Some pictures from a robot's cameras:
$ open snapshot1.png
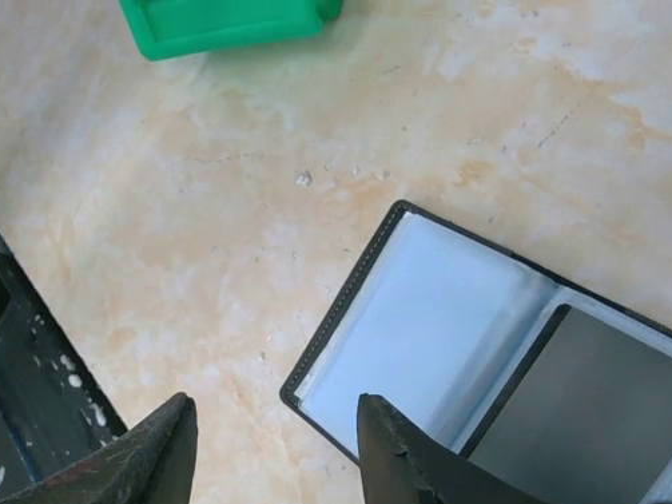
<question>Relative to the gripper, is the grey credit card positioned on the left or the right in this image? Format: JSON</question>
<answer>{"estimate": "right"}</answer>
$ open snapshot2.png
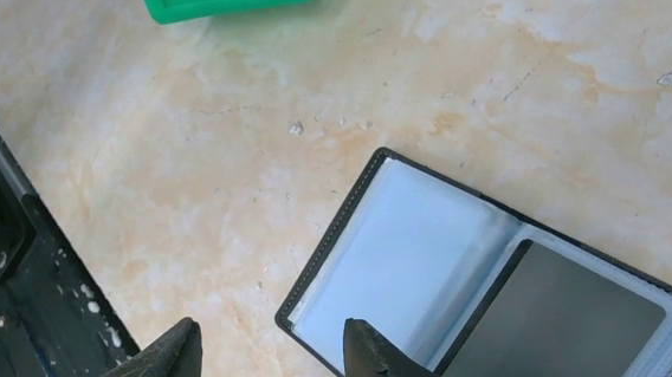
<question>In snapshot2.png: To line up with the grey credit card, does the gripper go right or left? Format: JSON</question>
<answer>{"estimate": "right"}</answer>
